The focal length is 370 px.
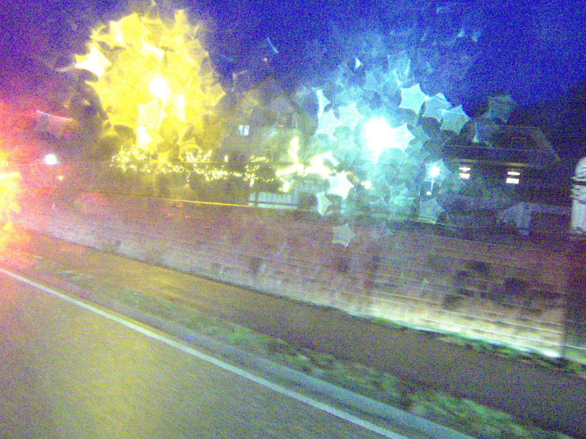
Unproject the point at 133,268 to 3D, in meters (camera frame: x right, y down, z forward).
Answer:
(-4.11, 1.21, 9.55)

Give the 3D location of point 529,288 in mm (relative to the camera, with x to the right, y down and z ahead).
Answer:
(3919, 1096, 6130)

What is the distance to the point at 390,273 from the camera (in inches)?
261

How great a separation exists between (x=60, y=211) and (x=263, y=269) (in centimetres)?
892

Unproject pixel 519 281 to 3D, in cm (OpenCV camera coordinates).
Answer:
(379, 100, 618)

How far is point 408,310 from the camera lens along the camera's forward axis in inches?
255

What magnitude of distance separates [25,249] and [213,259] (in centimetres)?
415

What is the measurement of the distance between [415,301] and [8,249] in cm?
913

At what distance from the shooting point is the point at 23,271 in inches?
281

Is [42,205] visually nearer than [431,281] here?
No

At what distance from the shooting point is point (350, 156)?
23.9 ft

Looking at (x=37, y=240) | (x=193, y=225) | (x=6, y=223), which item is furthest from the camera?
(x=6, y=223)

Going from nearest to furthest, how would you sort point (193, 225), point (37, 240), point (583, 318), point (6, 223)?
1. point (583, 318)
2. point (193, 225)
3. point (37, 240)
4. point (6, 223)

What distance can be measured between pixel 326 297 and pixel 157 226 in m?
5.33

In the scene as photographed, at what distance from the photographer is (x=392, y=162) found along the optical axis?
6.91 meters

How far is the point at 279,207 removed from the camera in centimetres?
1952

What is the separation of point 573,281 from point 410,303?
2622 mm

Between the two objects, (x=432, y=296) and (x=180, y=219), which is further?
(x=180, y=219)

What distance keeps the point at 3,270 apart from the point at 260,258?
4885 millimetres

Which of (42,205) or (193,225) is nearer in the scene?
(193,225)

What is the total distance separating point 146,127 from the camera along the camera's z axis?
4026cm

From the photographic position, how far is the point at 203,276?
8767 millimetres

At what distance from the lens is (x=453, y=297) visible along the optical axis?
20.8 ft
